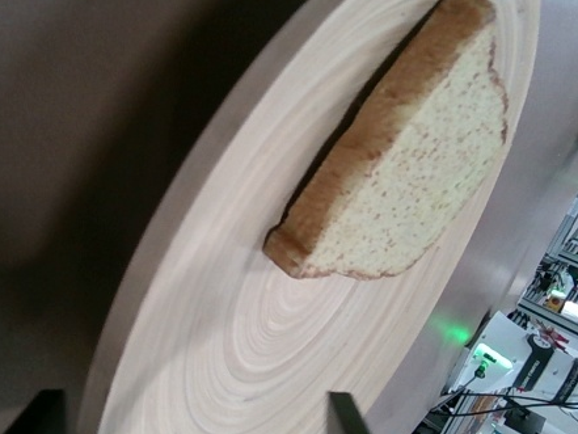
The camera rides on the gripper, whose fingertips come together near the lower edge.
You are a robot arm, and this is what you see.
What would it take, sideways and vertically, for the arm to point at the bread at (406, 177) (inches)? Count right and up as positive. 3.4, 3.2
How much farther forward along the approach axis is the bread at (406, 177) than the fingertips (inches)? 2.1
Report fingertip-to-plate at (249, 359) range. Measure in inches. 3.1
